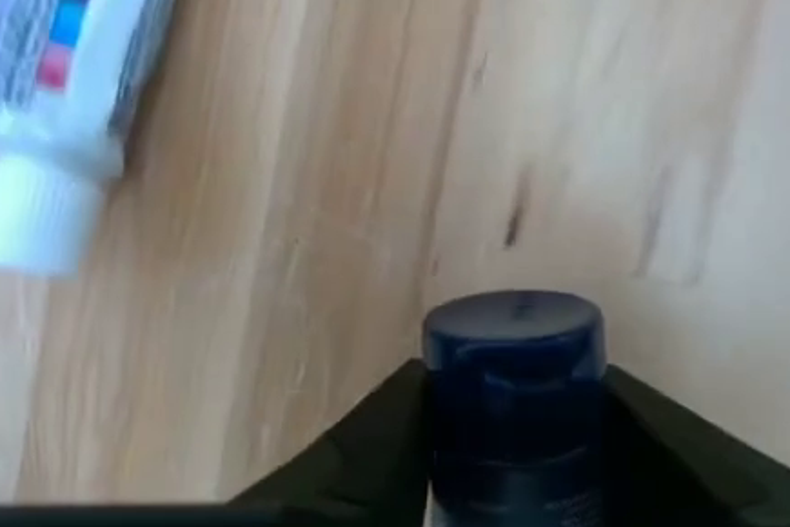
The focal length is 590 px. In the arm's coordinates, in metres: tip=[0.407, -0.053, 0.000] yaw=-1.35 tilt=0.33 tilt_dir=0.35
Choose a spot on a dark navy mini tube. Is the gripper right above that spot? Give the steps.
Dark navy mini tube: pixel (514, 344)
Going straight down, the gripper lands at: (513, 387)
Gap right in the image ≈ -0.001 m
Gap up in the image ≈ 0.011 m
Image right, in the arm's axes = (cos(yaw), sin(yaw)) = (cos(-1.35), sin(-1.35)) = (0.219, -0.976)
Image up, in the arm's axes = (-sin(yaw), cos(yaw)) = (0.976, 0.219)
Move = gap right · image right + gap up · image up = -0.001 · (0.219, -0.976) + 0.011 · (0.976, 0.219) = (0.011, 0.003) m
Target = tip + move = (0.407, -0.053) + (0.011, 0.003) = (0.418, -0.050) m
Length of the move = √(0.011² + 0.003²) = 0.011 m
Lined up (within 0.02 m)? 0.011 < 0.02, so yes
